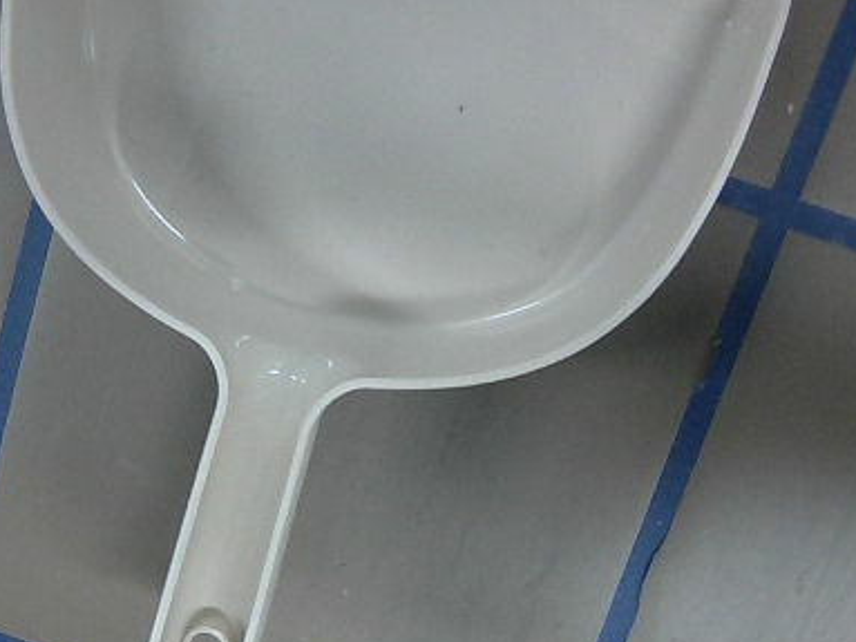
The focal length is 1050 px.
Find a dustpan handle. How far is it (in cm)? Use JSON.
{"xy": [231, 546], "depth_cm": 30.9}
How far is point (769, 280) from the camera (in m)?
0.36
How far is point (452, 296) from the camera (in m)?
0.36
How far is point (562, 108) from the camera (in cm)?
34.7
